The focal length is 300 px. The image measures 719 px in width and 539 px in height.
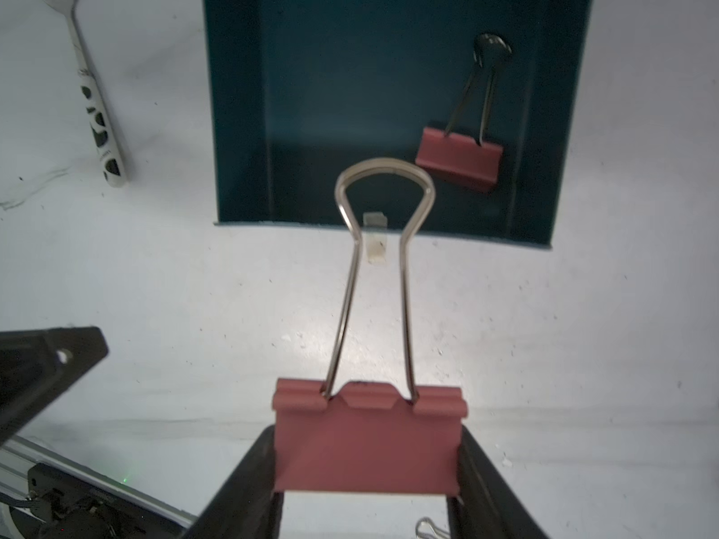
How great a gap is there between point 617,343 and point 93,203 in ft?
1.408

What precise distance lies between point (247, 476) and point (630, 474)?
0.930ft

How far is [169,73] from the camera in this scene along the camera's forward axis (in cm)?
23.5

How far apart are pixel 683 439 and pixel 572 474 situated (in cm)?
7.5

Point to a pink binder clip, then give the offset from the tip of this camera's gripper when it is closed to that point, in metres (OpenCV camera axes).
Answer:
[367, 439], offset (-0.001, -0.007, -0.012)

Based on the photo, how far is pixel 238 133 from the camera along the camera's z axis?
0.636 ft

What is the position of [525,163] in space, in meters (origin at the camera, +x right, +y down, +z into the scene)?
(0.106, -0.063, 0.190)

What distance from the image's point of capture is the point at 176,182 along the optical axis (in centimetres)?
25.1

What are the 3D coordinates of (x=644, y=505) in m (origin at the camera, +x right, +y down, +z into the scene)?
(0.211, 0.163, 0.218)

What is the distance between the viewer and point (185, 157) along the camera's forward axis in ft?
0.806

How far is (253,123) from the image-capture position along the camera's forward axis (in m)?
0.208

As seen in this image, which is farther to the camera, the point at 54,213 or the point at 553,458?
the point at 54,213

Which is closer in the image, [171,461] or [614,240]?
[614,240]

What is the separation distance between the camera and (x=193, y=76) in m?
0.232

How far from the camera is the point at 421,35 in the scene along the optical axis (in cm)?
19.2

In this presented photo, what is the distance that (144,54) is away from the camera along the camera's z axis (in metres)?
0.237

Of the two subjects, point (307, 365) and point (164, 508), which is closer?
point (307, 365)

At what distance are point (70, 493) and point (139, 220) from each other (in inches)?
12.18
